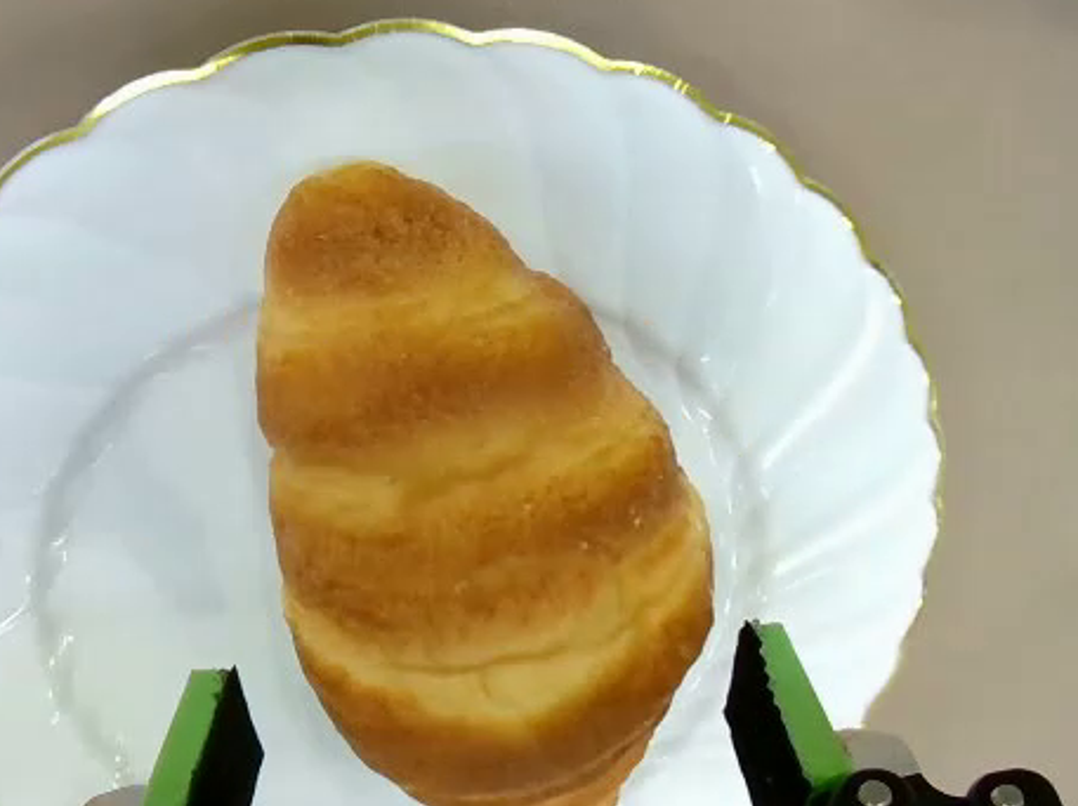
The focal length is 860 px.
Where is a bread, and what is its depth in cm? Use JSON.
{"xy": [465, 538], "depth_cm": 11.0}
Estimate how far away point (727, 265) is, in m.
0.132
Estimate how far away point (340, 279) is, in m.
0.106
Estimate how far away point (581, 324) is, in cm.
11.9
